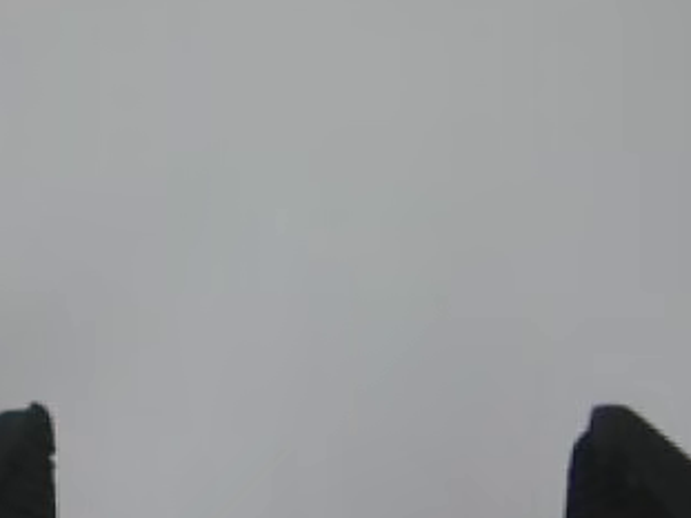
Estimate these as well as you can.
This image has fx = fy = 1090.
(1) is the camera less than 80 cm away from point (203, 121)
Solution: yes
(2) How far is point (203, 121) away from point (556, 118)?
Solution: 17.8 cm
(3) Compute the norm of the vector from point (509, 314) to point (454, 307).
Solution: 2.3 cm
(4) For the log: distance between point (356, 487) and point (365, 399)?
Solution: 4.0 cm
